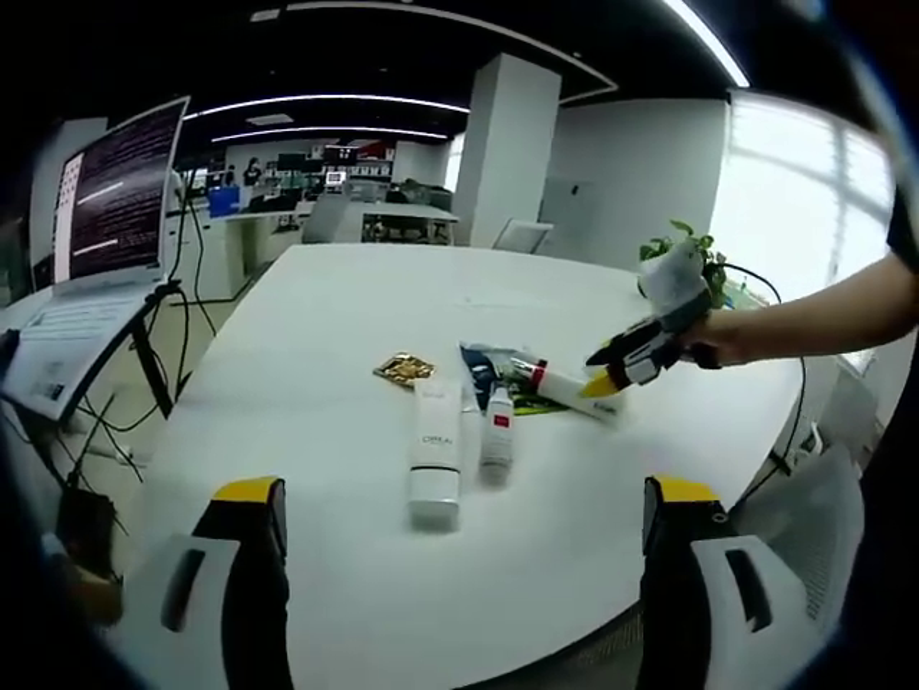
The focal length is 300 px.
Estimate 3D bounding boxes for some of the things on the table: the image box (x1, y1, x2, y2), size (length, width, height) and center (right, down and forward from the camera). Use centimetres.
1. small white bottle: [480, 385, 514, 480]; [11.0, 2.9, 3.0]; [3.6, 8.9, 29.9] cm

